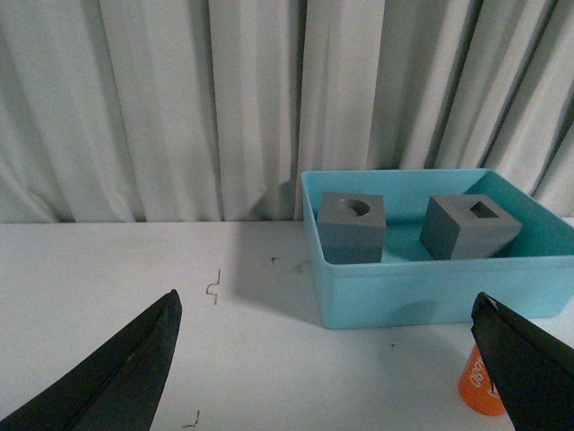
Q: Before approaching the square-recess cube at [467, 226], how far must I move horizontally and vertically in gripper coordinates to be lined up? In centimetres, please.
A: right 22.8 cm and down 17.0 cm
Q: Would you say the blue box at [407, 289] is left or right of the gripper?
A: right
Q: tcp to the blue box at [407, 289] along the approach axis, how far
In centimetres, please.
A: about 22.2 cm
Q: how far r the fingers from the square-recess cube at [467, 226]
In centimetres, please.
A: about 42.9 cm
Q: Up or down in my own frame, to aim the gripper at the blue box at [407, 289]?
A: down
